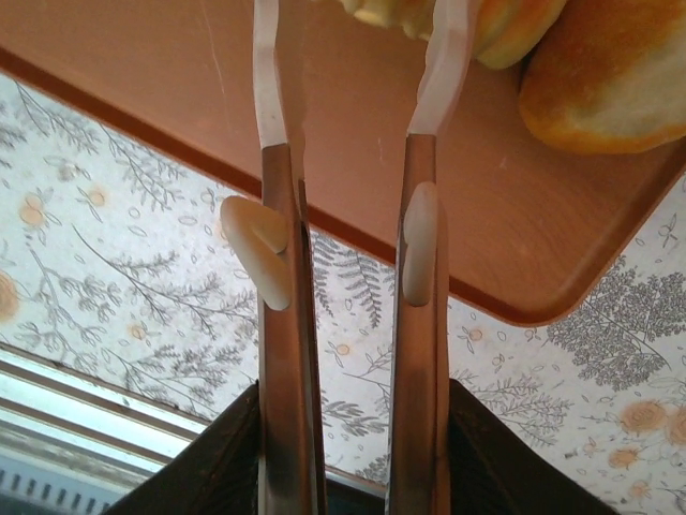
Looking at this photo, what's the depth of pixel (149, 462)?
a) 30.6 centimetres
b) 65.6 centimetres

a

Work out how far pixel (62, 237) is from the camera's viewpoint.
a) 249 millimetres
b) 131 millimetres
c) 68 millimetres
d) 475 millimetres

a

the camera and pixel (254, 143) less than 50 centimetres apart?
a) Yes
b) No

a

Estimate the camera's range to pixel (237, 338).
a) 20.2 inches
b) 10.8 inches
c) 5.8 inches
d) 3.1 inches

b

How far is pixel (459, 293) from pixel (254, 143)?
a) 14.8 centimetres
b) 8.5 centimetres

a

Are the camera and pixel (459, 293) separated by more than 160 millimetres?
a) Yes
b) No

a

